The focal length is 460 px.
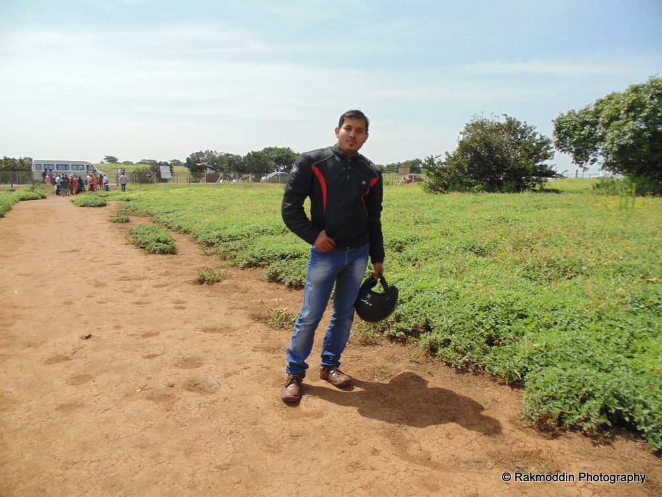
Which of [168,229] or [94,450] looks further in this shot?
[168,229]

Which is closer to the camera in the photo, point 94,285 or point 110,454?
point 110,454

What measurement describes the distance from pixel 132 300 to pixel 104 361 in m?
1.93

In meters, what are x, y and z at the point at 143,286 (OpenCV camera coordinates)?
(-2.57, 0.52, 6.36)

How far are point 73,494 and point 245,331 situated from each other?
2.48 meters

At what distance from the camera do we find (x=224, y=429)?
2.90 m

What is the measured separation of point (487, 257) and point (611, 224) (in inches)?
156

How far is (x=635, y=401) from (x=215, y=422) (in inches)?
103

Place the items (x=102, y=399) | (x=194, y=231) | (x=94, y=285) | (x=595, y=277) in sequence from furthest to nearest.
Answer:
(x=194, y=231), (x=94, y=285), (x=595, y=277), (x=102, y=399)

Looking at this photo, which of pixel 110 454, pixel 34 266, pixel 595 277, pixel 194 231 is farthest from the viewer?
pixel 194 231

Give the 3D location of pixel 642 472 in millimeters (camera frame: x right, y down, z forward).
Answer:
(1698, 1218, 2525)

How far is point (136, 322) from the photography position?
15.9 feet

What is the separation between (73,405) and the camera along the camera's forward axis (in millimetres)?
3119

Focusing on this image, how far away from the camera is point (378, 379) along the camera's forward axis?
369 cm

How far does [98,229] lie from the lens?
1201cm

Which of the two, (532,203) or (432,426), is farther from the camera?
(532,203)

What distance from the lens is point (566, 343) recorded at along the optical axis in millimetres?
3531

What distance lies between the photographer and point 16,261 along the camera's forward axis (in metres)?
7.76

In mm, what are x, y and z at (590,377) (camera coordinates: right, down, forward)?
(1716, 851, 3061)

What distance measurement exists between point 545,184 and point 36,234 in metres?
23.4

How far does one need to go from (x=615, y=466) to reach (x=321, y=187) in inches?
94.7

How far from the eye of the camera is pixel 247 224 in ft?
34.4

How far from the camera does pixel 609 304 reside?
4258mm
